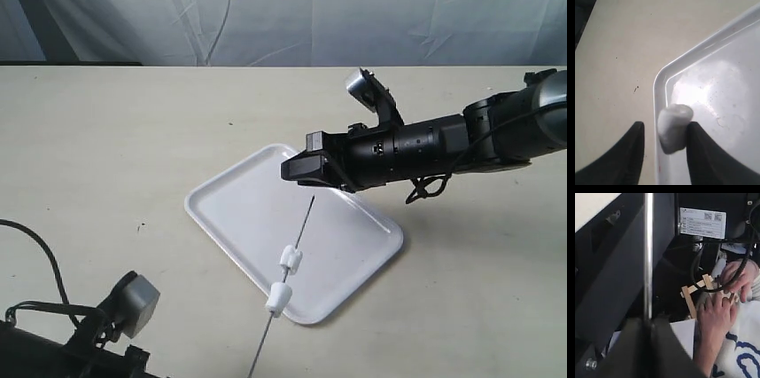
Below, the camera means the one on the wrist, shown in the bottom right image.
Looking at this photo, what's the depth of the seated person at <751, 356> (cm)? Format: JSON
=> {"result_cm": 105.4}
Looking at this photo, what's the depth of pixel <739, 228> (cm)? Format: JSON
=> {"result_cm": 41.5}
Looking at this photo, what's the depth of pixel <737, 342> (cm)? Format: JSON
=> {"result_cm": 110.3}
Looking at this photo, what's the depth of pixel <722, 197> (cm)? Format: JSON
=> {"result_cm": 39.5}
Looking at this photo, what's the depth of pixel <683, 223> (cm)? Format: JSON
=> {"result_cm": 43.1}
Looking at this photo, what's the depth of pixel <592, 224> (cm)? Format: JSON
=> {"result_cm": 27.1}
